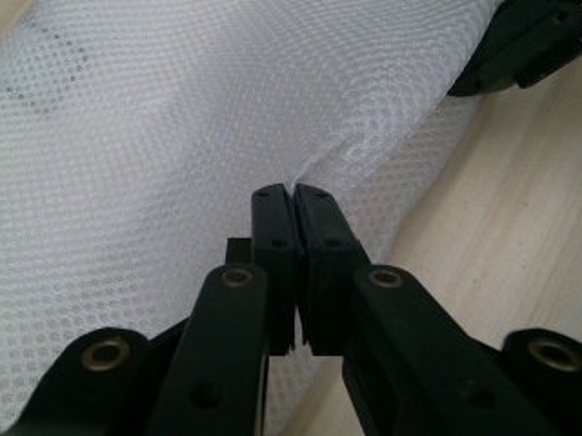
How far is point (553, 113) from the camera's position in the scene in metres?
0.163

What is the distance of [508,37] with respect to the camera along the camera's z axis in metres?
0.127

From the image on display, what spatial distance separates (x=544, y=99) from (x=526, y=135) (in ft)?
0.061

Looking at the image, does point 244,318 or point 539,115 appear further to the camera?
point 539,115

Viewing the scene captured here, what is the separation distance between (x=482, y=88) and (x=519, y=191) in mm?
47

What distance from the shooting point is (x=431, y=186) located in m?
0.155

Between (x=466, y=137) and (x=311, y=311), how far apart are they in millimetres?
114

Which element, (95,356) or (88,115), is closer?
(95,356)

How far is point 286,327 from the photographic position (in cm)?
8.3

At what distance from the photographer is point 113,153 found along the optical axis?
0.160 metres

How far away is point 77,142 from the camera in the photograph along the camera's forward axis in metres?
0.161

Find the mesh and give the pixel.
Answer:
(151, 137)

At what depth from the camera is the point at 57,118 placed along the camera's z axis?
163 millimetres

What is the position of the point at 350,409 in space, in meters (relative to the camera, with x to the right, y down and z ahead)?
(0.020, 0.064, 0.134)

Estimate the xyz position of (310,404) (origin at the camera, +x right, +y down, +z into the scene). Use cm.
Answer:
(0.6, 6.3, 13.4)

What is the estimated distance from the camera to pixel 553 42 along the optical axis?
0.121 metres

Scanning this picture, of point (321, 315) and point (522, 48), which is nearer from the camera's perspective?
point (321, 315)

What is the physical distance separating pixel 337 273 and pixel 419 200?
84mm
